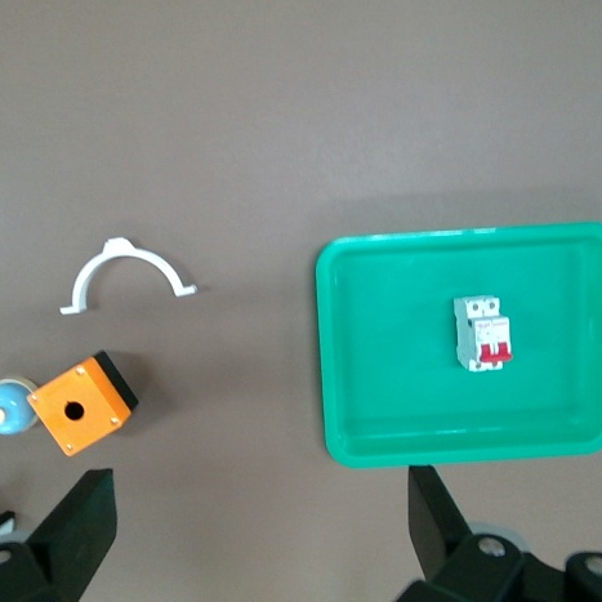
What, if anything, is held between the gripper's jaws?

Nothing

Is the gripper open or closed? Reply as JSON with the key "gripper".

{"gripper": "open"}

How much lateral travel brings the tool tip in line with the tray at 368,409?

right 4 inches

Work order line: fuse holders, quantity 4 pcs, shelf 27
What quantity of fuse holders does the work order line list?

The work order line lists 4 pcs of fuse holders.

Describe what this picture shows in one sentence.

On a plain grey-brown surface, a green tray holding a small white device with a red switch sits to the right of a white arched piece, an orange and black box and a round blue object, with black gripper fingers at the bottom edge.

